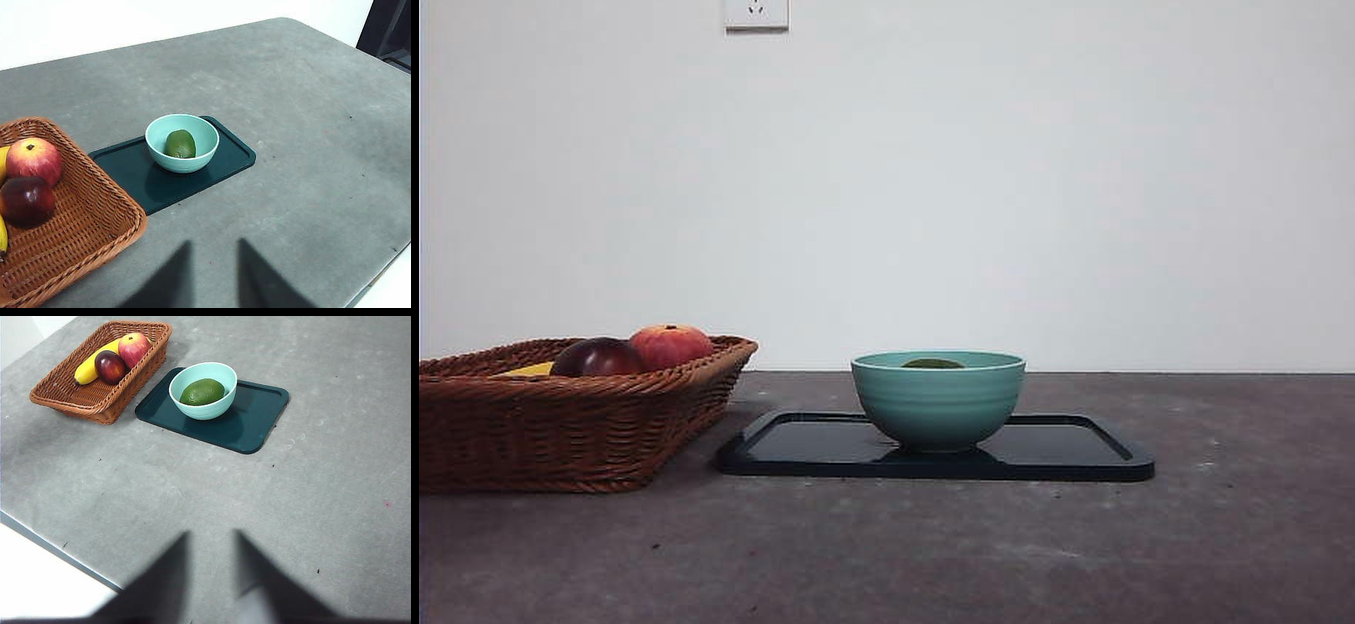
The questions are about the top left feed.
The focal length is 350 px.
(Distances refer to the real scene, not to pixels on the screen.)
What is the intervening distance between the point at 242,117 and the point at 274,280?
2.082 ft

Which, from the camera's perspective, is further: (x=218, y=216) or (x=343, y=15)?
(x=343, y=15)

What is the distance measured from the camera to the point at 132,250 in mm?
462

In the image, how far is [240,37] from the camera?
1.05m

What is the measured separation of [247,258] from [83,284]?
1.174ft

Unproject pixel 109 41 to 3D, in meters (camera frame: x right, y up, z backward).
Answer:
(-0.237, 0.277, -0.880)

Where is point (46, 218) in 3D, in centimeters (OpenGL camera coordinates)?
(-20.6, -8.5, -45.8)

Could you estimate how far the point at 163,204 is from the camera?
1.715 feet

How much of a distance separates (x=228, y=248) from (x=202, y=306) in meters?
0.09

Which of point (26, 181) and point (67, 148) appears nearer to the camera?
point (26, 181)

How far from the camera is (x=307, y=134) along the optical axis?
2.331ft

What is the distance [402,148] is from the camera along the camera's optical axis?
70.8 cm

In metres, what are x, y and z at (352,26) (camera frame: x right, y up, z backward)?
(0.657, 0.571, -1.567)

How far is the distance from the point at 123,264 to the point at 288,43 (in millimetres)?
857

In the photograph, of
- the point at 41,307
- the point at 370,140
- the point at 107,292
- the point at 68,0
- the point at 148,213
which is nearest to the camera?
the point at 41,307

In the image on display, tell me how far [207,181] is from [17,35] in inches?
20.21

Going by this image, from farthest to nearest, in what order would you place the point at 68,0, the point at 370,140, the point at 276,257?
the point at 68,0
the point at 370,140
the point at 276,257

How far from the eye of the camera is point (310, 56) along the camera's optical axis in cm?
100.1

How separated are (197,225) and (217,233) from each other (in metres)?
0.03

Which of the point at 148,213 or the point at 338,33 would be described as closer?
the point at 148,213

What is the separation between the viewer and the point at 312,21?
135.6cm

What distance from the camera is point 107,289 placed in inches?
16.42

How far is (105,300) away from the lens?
0.41 meters
